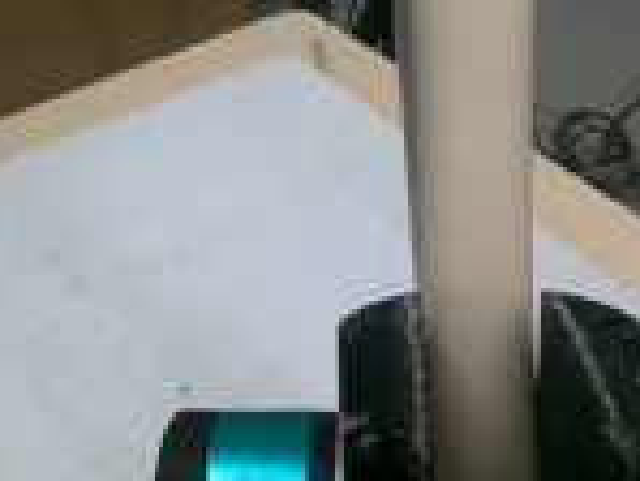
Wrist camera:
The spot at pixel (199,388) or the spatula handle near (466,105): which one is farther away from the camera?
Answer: My answer is the spot at pixel (199,388).
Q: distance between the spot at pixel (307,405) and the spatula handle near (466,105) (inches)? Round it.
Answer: 17 in or so.
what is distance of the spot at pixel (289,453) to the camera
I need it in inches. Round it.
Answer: Its depth is about 3 in.
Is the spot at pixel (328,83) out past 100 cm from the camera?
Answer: No.
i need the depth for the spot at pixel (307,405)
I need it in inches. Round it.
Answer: Somewhere near 20 in.
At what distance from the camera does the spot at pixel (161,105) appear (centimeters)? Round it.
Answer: I'd estimate 78 cm.
